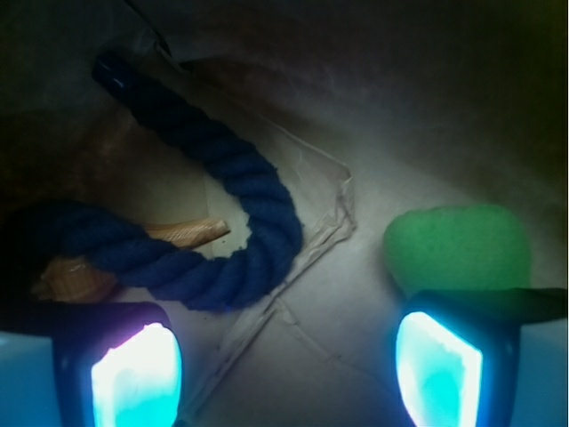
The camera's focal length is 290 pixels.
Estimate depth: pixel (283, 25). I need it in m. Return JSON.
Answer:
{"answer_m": 0.098}
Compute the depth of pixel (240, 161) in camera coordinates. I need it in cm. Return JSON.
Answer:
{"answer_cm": 11.0}
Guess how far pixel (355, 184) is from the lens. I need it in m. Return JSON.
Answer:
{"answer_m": 0.118}
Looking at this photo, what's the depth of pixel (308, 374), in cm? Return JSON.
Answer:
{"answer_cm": 10.7}
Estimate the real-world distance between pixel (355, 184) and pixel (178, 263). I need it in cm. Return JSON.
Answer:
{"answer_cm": 7.4}
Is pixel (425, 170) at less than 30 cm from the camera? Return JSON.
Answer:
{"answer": true}
